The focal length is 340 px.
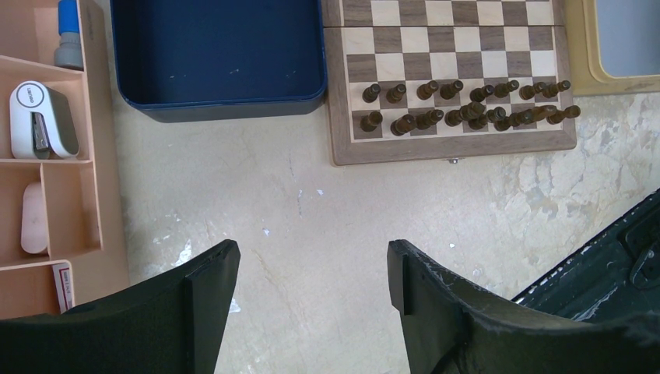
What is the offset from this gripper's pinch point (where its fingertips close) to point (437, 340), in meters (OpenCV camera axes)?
(0.035, 0.015, -0.059)

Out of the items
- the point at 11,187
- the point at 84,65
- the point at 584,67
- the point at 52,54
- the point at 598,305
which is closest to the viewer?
the point at 11,187

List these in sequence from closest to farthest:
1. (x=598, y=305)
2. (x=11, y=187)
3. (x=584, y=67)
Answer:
(x=11, y=187), (x=584, y=67), (x=598, y=305)

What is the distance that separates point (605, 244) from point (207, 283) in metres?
0.490

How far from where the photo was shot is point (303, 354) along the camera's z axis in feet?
1.179

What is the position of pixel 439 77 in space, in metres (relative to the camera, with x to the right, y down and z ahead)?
(0.114, -0.122, 0.362)

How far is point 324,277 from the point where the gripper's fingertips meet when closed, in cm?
22.7

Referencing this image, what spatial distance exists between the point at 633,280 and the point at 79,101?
2.124 ft

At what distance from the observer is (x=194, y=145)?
0.346m

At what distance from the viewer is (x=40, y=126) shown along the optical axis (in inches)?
10.96

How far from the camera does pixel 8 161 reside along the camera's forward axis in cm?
25.1

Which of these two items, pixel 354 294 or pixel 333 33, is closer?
pixel 333 33

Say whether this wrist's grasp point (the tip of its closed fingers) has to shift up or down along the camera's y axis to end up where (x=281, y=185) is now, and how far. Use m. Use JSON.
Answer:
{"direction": "up", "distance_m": 0.030}

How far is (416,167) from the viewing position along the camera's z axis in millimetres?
383

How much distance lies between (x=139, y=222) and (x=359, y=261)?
23.3 cm

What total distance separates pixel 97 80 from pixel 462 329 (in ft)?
1.215

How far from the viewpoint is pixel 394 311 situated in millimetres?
376

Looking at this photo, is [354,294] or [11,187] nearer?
[11,187]

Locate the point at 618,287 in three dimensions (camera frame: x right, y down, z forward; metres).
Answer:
(0.353, 0.121, 0.412)

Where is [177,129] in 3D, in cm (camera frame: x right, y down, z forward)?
(-16.3, -6.2, 34.3)

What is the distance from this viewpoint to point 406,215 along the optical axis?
38.0 centimetres

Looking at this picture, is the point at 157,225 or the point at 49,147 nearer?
the point at 49,147

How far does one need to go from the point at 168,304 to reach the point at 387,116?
12.00 inches

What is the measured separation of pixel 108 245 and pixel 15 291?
69mm

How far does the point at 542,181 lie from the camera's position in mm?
408

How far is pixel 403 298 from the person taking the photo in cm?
12.6

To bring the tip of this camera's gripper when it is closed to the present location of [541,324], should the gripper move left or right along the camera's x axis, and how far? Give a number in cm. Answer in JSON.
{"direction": "right", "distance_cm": 4.4}
